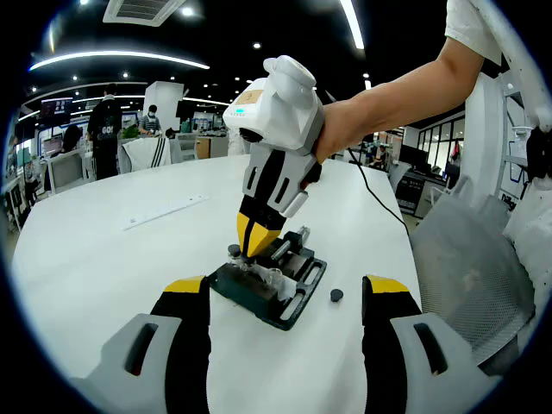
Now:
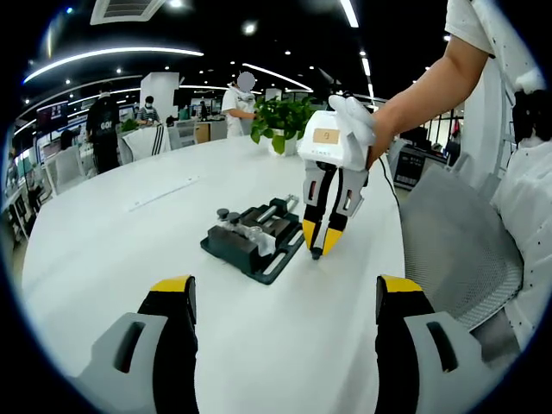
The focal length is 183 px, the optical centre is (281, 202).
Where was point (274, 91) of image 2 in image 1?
hidden
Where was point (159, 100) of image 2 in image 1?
[163, 110]
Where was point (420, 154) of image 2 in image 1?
[420, 178]
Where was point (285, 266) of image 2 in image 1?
[302, 308]
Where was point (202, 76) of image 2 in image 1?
[206, 90]
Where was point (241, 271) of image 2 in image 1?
[256, 315]
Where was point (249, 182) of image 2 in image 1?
hidden
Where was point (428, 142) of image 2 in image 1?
[427, 165]
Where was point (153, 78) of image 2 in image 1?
[158, 87]
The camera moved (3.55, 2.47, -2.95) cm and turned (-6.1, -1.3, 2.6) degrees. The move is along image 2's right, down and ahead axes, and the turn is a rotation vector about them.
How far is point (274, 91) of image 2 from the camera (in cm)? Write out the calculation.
Same point in image 1: hidden, so can't triangulate
Depth by eye: about 496.3 cm
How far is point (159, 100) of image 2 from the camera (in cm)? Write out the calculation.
Same point in image 1: (163, 110)
Lens distortion: too large to triangulate
Depth by eye: about 338.3 cm
